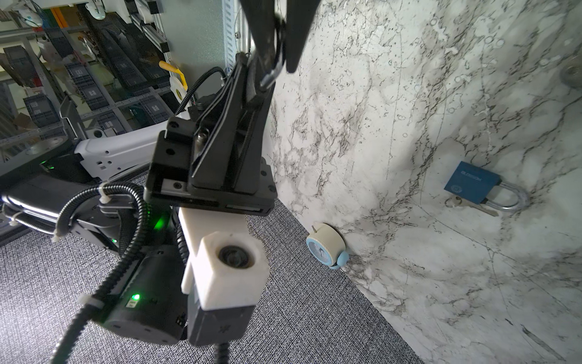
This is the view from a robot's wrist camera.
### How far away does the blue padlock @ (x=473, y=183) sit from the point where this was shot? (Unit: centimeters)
21.8 cm

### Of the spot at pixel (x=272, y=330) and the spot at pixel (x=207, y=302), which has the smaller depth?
the spot at pixel (x=207, y=302)

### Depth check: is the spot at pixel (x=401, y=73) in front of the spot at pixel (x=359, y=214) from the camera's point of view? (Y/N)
Y

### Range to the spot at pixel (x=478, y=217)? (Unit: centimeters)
24.3 cm

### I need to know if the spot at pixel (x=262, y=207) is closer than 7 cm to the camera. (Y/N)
N

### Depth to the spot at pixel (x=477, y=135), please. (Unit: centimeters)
20.7 cm

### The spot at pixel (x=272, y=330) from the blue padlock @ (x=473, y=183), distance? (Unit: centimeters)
52.3 cm

